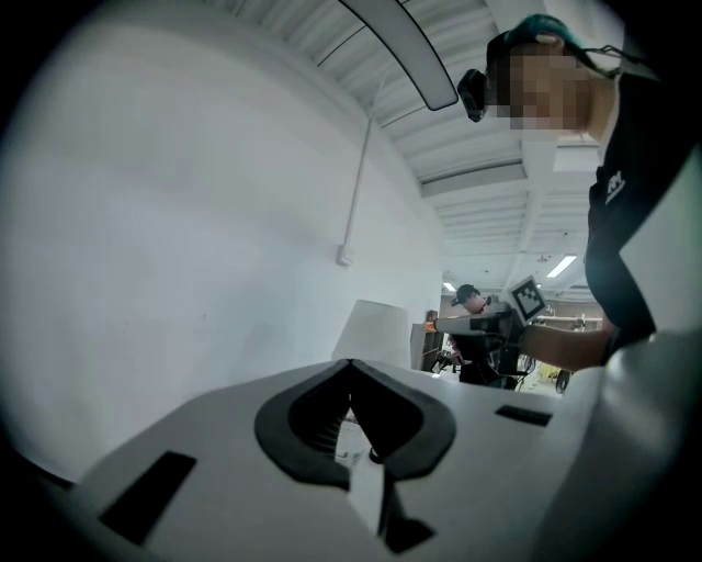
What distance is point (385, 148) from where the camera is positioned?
1.201 meters

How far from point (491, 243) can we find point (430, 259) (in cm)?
187.2

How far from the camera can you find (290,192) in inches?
25.11

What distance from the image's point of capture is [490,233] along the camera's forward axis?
2.280 m

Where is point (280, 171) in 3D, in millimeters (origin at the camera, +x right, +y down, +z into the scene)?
(-294, -464, 598)

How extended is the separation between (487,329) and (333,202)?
0.826 metres

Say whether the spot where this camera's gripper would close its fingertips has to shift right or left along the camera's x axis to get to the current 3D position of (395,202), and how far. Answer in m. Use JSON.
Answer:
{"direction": "right", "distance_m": 0.372}

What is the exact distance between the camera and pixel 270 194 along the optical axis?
577mm

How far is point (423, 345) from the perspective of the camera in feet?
4.556

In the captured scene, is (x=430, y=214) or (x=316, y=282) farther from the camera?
(x=430, y=214)

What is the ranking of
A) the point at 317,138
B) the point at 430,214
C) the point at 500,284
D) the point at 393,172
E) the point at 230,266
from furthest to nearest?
1. the point at 500,284
2. the point at 430,214
3. the point at 393,172
4. the point at 317,138
5. the point at 230,266

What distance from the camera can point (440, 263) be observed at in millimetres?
2214

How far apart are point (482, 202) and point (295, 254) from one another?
2.497 meters

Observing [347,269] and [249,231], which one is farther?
[347,269]

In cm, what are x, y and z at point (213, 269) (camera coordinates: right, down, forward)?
(-44.6, -3.7, 45.1)

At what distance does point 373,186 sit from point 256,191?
80.2 cm

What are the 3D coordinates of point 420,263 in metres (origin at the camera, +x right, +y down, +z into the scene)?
(0.741, -0.177, 1.639)

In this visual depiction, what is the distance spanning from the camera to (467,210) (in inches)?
78.61

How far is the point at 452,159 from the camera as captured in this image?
1.348m

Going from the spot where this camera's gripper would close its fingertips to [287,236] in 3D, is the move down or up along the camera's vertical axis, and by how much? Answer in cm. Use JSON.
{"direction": "up", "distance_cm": 23.5}

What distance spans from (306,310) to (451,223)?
273.2 cm

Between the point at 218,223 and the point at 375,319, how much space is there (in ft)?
1.918

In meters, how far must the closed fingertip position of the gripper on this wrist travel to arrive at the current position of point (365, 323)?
0.290

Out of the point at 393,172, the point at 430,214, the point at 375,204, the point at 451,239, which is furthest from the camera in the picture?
the point at 451,239

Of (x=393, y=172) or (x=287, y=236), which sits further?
(x=393, y=172)

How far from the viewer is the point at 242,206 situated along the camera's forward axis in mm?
509

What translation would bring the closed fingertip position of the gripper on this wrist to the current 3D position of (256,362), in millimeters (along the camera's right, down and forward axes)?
(-362, 258, 431)
